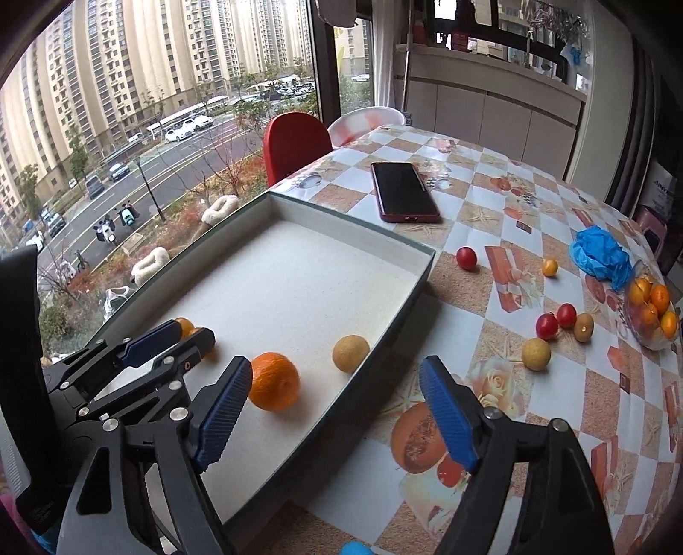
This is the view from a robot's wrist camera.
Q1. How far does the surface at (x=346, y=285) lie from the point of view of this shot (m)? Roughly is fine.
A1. I'd estimate 0.24 m.

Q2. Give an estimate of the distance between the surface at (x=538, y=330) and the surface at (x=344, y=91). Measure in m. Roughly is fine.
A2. Approximately 1.61 m.

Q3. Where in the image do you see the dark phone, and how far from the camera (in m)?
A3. (x=404, y=197), 0.32 m

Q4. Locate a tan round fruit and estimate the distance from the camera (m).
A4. (x=351, y=353), 0.17 m

